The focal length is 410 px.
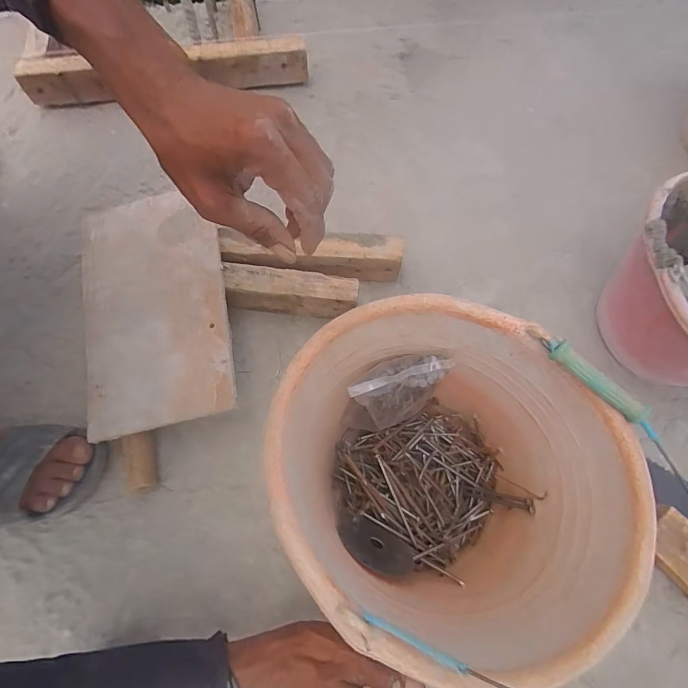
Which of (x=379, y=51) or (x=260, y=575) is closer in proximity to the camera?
(x=260, y=575)

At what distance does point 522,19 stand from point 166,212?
81.9 cm

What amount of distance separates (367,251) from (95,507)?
45.9cm

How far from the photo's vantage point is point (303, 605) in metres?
0.445

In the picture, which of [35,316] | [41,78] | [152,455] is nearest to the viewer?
[152,455]

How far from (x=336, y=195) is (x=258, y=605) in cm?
58.3

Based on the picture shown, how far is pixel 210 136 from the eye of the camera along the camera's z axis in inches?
9.25

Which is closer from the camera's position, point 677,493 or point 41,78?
point 677,493

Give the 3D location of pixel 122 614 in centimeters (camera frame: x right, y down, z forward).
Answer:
(-24.0, 29.3, 44.1)

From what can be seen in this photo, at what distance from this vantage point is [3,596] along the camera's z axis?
442 mm

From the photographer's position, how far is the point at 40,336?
0.556m

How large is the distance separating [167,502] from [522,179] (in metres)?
0.734

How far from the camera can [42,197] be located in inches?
25.70

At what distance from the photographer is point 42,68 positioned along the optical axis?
66.2cm

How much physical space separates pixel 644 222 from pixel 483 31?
581mm

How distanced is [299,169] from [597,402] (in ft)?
0.945

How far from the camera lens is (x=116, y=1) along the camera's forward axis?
24.4cm

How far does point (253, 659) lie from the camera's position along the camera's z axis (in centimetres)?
34.0

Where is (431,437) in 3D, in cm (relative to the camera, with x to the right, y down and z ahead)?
(10.3, 11.1, 47.9)

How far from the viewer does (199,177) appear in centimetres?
25.2

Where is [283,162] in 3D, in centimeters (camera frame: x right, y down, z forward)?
(-3.5, -10.6, 23.8)

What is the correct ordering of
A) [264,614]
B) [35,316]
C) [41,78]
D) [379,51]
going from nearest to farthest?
[264,614], [35,316], [41,78], [379,51]

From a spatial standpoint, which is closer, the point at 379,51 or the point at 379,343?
the point at 379,343
